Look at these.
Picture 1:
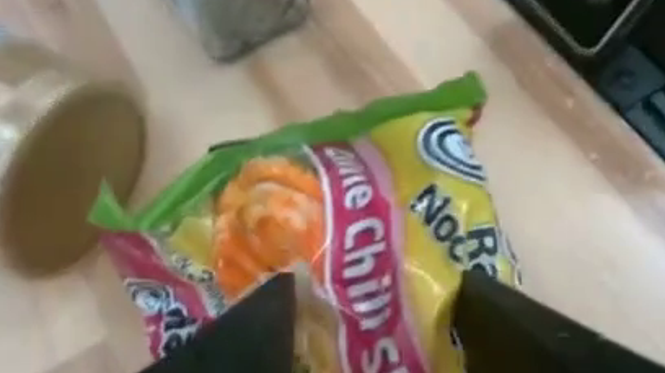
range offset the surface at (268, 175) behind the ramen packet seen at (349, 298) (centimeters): 2.5
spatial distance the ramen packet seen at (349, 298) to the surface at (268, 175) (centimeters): 4.1
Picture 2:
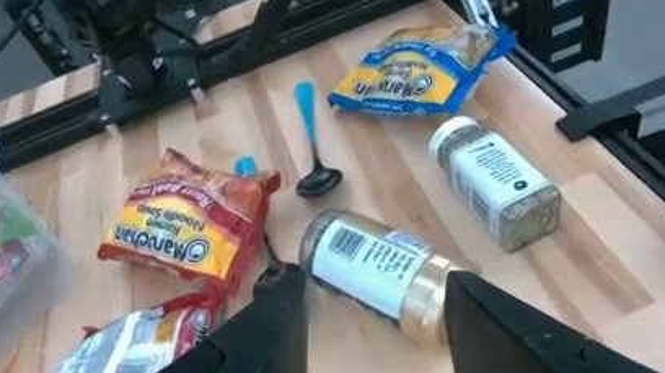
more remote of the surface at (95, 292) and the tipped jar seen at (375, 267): surface at (95, 292)
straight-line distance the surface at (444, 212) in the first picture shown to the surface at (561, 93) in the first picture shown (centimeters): 10.6
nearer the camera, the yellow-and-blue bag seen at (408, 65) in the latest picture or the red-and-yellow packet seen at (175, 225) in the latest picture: red-and-yellow packet
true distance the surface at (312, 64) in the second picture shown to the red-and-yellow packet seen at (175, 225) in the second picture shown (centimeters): 28.1
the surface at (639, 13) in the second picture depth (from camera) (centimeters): 190.5
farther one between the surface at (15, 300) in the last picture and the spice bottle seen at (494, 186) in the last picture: surface at (15, 300) in the last picture
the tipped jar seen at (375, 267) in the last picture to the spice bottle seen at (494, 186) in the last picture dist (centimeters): 10.6
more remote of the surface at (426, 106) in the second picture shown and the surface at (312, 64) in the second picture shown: surface at (312, 64) in the second picture shown
